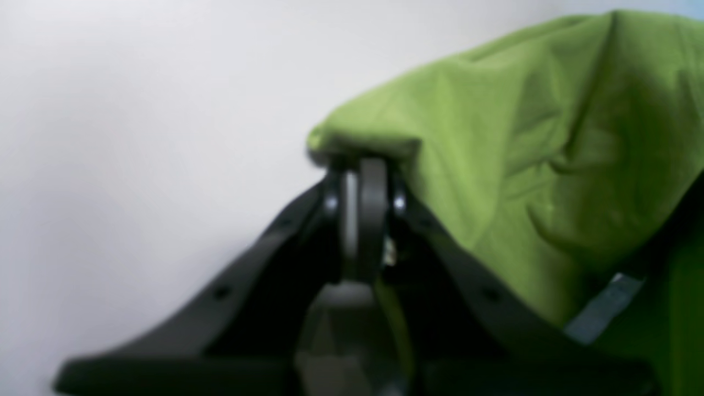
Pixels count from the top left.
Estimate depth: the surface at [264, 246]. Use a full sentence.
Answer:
The distance from the camera to the surface at [264, 246] comes out to 7.7 centimetres.
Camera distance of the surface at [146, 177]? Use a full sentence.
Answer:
Along the camera's viewing axis, the surface at [146, 177] is 8.6 centimetres out.
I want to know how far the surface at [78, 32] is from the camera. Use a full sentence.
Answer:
From the viewpoint of this photo, the surface at [78, 32] is 7.2 centimetres away.
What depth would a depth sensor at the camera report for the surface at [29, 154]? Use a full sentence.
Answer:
The surface at [29, 154] appears at a camera distance of 7.5 centimetres.
